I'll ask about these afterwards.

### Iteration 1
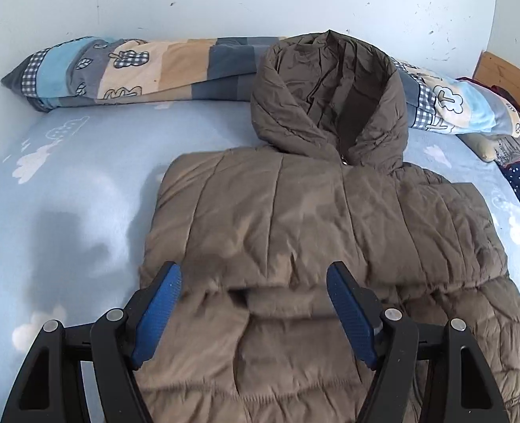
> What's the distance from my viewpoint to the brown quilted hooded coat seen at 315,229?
19.6 cm
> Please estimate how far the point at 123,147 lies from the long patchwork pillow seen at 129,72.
22.9 cm
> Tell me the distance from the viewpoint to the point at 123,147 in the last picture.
38.9 cm

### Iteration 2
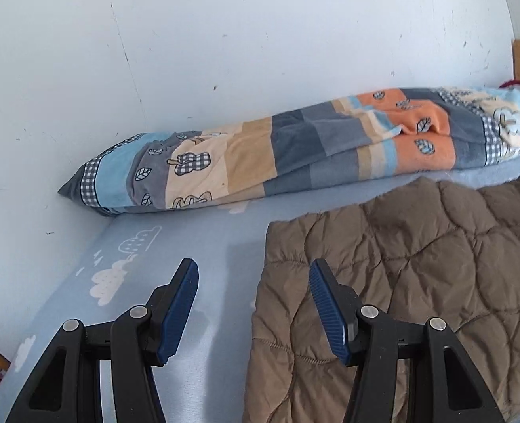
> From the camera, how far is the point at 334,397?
15.1 cm
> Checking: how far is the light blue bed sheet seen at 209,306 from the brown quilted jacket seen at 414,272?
28.9 cm
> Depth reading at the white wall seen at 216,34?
75.5 cm
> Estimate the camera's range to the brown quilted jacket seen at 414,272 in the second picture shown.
19.0 cm
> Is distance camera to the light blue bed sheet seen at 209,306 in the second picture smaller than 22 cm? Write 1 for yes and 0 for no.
0
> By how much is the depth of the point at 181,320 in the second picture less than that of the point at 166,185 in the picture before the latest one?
17.2 cm
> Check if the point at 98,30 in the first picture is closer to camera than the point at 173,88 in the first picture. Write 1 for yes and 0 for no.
0
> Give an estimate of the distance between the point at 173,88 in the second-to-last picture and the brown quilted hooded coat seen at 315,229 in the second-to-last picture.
50.0 cm
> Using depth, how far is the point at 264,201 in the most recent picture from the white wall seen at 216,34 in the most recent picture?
70.5 cm
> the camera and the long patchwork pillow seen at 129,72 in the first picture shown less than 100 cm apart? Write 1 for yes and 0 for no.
1
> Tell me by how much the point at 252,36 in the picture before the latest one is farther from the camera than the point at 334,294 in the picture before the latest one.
68.7 cm
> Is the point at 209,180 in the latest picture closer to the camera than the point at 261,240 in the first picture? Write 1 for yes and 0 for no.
0
